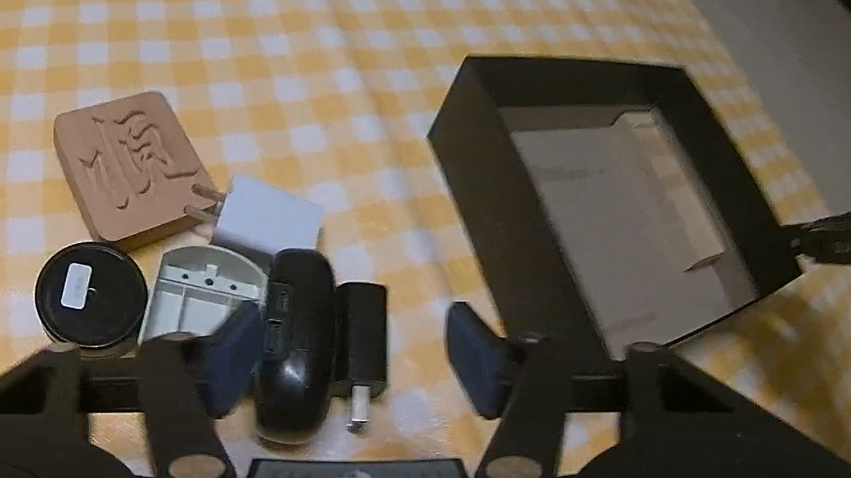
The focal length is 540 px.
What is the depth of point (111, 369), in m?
0.088
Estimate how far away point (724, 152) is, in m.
0.314
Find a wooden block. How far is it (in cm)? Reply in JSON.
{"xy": [131, 164], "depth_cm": 24.3}
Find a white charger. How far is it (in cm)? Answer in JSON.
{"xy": [258, 220], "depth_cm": 24.0}
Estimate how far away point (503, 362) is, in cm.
10.1
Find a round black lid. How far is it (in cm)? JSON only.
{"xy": [90, 294], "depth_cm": 20.1}
